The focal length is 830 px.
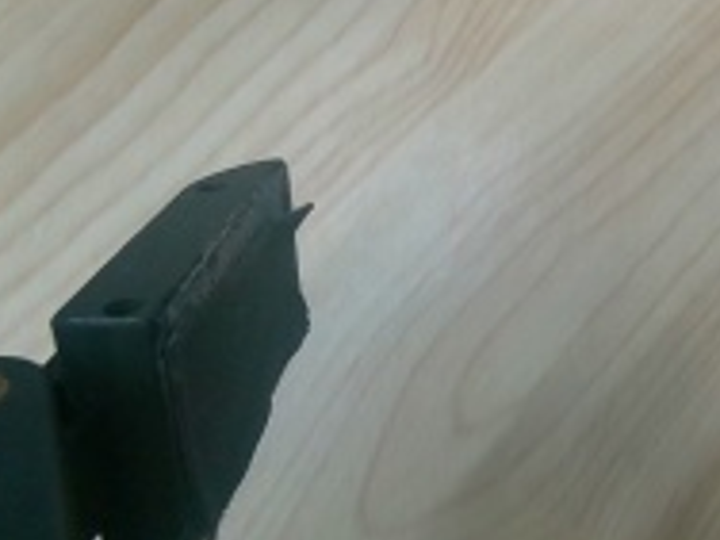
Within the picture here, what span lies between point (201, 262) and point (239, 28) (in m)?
0.107

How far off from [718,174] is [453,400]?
0.198ft

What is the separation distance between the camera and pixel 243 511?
14.3 cm

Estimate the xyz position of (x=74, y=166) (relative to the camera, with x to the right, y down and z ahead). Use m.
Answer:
(-0.056, -0.021, 0.179)

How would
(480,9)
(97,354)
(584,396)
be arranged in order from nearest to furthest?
(97,354) → (584,396) → (480,9)

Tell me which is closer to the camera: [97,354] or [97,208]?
[97,354]

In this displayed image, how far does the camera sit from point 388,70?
16.5cm

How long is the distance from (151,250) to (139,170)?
0.090 m

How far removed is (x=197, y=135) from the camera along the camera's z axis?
0.173 meters

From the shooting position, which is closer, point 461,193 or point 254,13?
point 461,193

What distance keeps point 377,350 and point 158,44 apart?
8.5 centimetres

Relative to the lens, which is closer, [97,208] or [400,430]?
[400,430]

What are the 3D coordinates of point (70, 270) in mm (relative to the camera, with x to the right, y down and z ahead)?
(-54, 0, 170)

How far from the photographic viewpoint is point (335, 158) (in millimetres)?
161

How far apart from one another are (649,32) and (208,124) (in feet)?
0.291

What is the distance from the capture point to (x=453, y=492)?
0.436 feet

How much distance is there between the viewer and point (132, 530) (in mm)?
83

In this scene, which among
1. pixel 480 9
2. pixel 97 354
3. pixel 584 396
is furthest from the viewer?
pixel 480 9

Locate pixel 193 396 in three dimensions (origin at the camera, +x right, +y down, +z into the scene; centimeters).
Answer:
(-1.5, 1.1, 8.0)

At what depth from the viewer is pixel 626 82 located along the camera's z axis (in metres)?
0.148

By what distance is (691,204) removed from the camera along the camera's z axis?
0.137 metres

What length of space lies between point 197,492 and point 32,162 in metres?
0.120

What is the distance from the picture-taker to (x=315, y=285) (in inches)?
6.03
